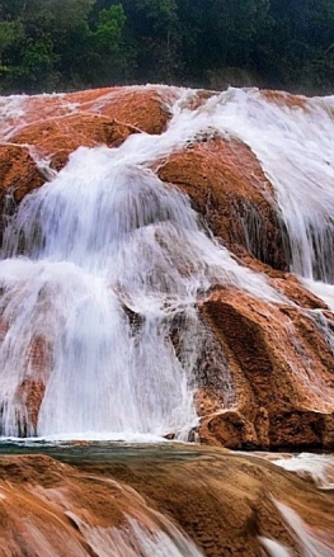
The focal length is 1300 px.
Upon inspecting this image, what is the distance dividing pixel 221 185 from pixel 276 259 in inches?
44.1

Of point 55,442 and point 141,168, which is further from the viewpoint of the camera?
point 141,168

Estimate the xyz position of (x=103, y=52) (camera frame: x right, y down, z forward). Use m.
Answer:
(-1.95, -6.97, 40.55)

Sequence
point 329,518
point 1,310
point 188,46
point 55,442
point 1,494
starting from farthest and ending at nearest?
1. point 188,46
2. point 1,310
3. point 55,442
4. point 329,518
5. point 1,494

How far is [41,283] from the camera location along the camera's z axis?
14348 mm

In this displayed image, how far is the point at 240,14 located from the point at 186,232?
3125 cm

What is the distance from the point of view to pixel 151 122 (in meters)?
18.5

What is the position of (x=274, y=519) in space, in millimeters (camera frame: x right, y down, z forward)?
(717, 1605, 8576)

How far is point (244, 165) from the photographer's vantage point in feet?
53.8

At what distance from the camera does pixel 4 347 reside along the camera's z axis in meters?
13.4

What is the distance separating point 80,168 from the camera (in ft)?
53.7

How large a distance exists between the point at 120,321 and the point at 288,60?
3571 centimetres

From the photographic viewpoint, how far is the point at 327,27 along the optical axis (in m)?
48.7

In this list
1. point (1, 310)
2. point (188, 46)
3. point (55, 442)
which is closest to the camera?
point (55, 442)

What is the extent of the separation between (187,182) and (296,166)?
1949 millimetres

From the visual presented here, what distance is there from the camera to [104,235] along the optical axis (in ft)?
50.2

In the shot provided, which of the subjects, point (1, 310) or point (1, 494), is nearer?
point (1, 494)

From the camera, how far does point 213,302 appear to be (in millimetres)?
13283

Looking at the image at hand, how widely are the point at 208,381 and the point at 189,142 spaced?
193 inches

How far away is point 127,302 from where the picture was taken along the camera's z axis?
45.7 feet

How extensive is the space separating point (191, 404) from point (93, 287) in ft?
7.78

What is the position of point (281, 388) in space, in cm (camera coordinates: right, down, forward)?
(109, 105, 1232)
